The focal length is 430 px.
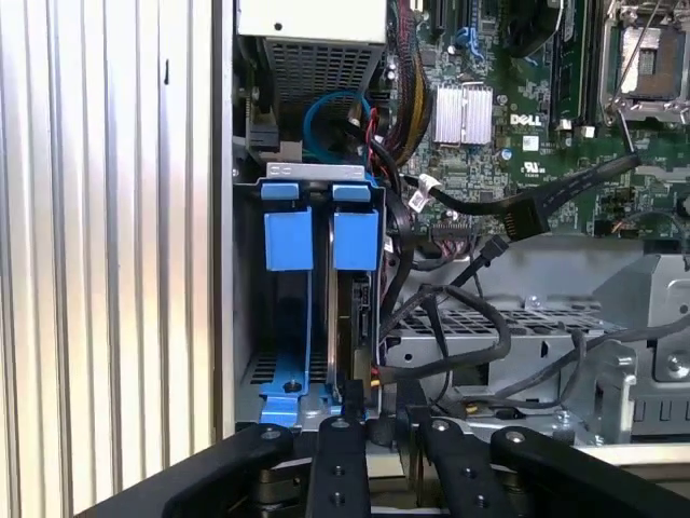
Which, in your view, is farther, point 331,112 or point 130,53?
point 130,53

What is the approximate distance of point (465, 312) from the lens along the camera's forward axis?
33.9cm

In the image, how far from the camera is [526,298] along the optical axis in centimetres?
36.4

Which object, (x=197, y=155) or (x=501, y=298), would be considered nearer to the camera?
(x=197, y=155)

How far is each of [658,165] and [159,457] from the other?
0.479m

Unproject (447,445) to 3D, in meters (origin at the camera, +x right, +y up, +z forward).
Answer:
(0.025, -0.045, 0.106)

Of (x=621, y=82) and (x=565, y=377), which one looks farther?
(x=621, y=82)

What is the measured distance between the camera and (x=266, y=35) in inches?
6.89

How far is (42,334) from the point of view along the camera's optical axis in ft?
1.087

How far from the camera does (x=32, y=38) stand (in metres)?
0.314

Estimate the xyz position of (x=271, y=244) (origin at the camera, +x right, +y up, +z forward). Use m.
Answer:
(-0.033, 0.009, 0.191)

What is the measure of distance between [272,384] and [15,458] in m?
0.260

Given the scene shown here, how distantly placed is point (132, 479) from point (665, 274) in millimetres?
427

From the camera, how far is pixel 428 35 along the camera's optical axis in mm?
321

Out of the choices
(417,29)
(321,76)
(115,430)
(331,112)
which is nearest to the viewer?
(321,76)

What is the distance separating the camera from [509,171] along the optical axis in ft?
1.110

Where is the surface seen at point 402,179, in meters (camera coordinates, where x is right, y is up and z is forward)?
(0.036, 0.052, 0.267)

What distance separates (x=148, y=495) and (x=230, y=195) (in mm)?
118

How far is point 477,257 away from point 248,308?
0.189 metres

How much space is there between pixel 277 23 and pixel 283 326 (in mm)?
222

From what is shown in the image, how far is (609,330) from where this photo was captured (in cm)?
28.6

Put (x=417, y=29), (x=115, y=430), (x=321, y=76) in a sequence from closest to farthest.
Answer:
(x=321, y=76)
(x=417, y=29)
(x=115, y=430)

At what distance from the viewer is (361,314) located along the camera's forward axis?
0.205 meters
